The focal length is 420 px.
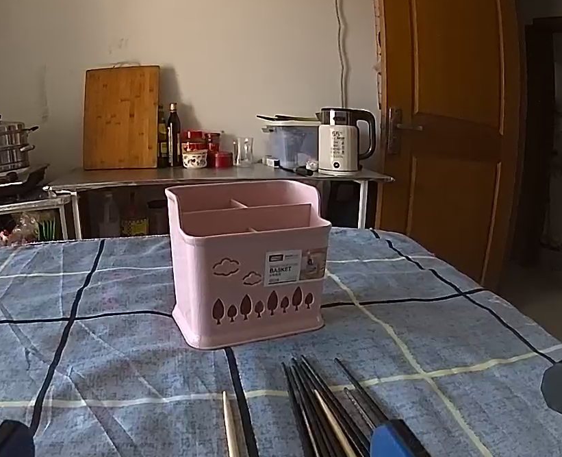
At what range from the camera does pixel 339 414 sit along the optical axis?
0.969ft

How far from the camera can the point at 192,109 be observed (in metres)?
1.717

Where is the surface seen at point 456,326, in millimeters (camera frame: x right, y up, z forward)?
(205, -102, 446)

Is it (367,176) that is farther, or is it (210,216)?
(367,176)

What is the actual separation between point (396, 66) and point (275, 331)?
1.427 meters

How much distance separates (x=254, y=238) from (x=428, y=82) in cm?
149.9

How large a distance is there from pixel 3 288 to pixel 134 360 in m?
0.287

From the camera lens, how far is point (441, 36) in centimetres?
155.0

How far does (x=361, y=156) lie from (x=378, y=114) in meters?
0.576

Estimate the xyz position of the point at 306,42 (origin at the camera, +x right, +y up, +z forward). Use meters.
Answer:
(0.144, 0.842, 1.778)

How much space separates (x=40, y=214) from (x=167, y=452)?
1286mm

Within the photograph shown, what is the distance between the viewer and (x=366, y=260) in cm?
64.8

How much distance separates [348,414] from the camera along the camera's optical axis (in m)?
0.297

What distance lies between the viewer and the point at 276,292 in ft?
1.330

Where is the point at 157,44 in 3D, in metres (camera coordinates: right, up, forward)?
(-0.480, 0.800, 1.618)

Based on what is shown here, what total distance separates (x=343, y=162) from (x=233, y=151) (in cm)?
54.0

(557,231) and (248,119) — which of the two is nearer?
(248,119)

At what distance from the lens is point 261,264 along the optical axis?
38.9 centimetres

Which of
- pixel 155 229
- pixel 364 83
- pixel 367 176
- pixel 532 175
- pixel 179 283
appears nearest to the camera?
pixel 179 283

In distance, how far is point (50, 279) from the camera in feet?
1.686

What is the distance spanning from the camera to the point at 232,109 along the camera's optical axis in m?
1.761

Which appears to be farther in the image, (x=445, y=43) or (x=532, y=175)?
(x=532, y=175)

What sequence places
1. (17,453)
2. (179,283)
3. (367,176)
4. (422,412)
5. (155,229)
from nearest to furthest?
(17,453) < (422,412) < (179,283) < (367,176) < (155,229)
